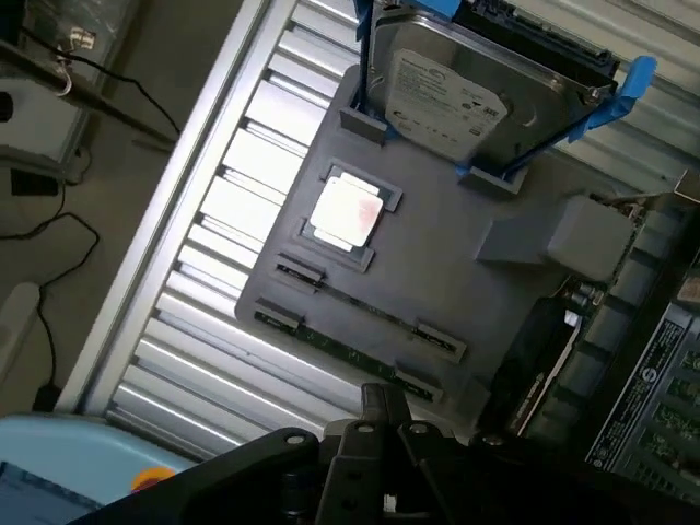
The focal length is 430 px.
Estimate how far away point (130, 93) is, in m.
1.153
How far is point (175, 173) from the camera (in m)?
0.323
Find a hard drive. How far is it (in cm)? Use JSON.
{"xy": [487, 86], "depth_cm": 18.9}
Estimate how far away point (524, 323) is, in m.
0.290
